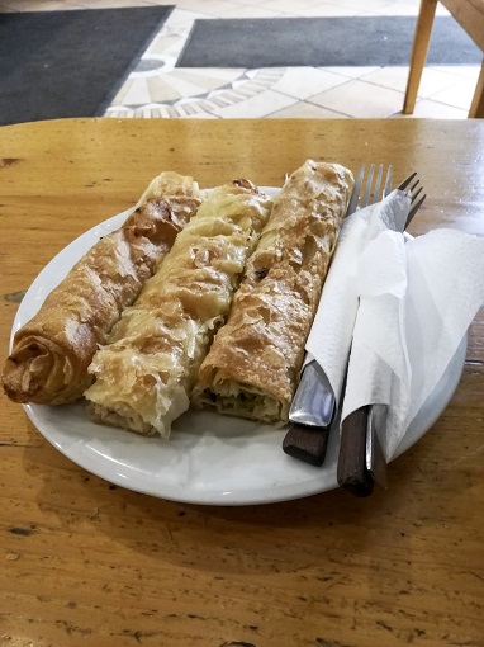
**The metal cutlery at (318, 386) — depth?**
0.483 m

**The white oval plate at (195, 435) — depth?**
0.494 m

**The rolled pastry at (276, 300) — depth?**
0.538 m

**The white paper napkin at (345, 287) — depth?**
0.544 m

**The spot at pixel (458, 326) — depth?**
0.501 m

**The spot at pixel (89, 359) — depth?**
0.520 m

